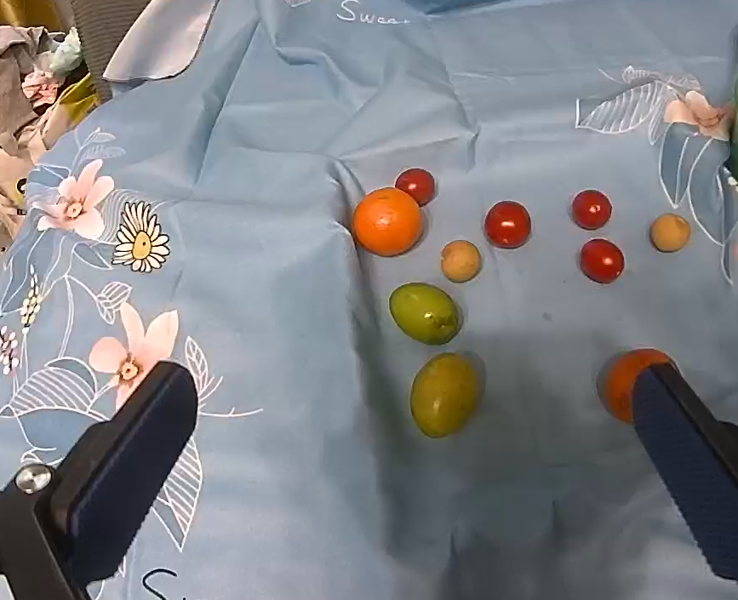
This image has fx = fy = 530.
(1) Can you tell if the point at (655, 222) is closer to the camera than the point at (276, 95)?
Solution: yes
(2) Given the point at (279, 561) and the blue floral cloth at pixel (505, 88), return the one closer to the camera.
Solution: the point at (279, 561)
(3) Please determine whether the point at (312, 579) is closer to the camera than the point at (554, 13).
Solution: yes
(4) How far is the blue floral cloth at pixel (505, 88) located from the point at (554, 13), in cm?
Solution: 19.2 centimetres
(5) Find the depth of the point at (688, 366). [cm]
Solution: 26.2 centimetres
(6) Tell me the distance from the viewpoint to the point at (574, 437). [cm]
Solution: 25.8 centimetres
